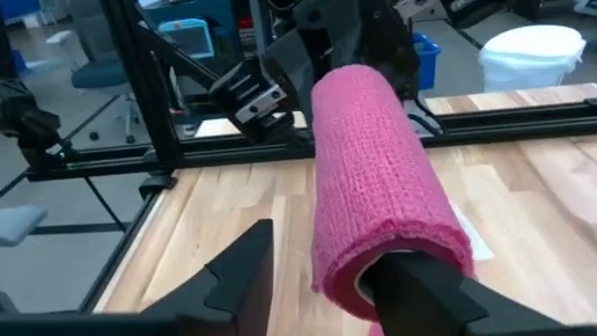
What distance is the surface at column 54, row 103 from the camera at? approx. 3.53 meters
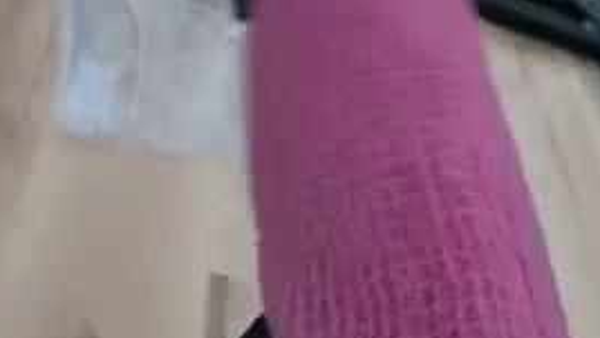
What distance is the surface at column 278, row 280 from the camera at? approx. 0.09 meters
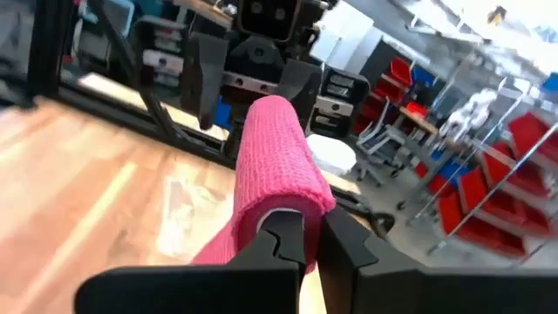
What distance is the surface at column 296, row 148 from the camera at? approx. 0.12 meters
